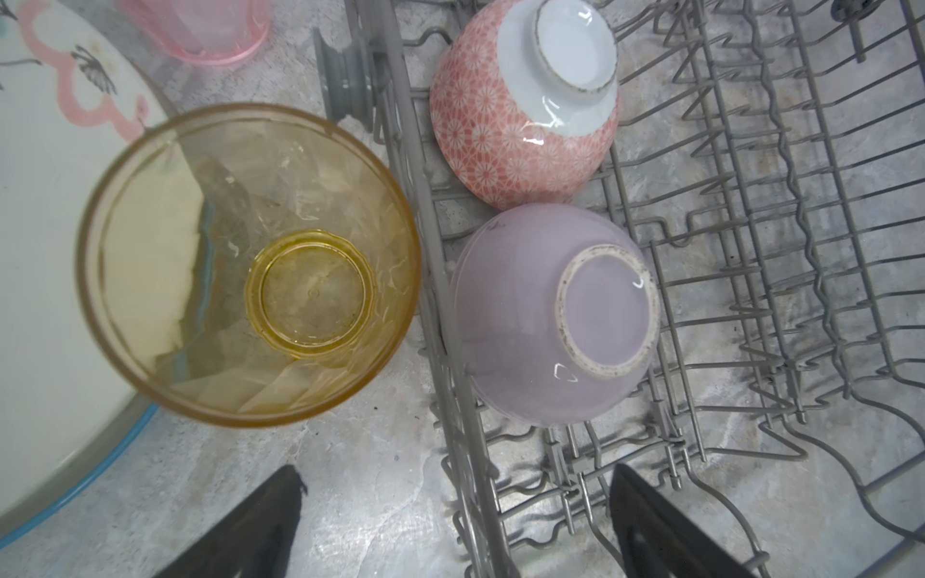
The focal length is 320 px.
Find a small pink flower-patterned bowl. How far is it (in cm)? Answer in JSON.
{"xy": [525, 79], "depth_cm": 15.3}
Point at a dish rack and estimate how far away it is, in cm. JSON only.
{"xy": [759, 181], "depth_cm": 27.7}
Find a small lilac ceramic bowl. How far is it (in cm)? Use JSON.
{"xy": [554, 283], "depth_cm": 12.9}
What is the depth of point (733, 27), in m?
0.286
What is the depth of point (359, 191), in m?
0.116
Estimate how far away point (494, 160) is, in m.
0.174
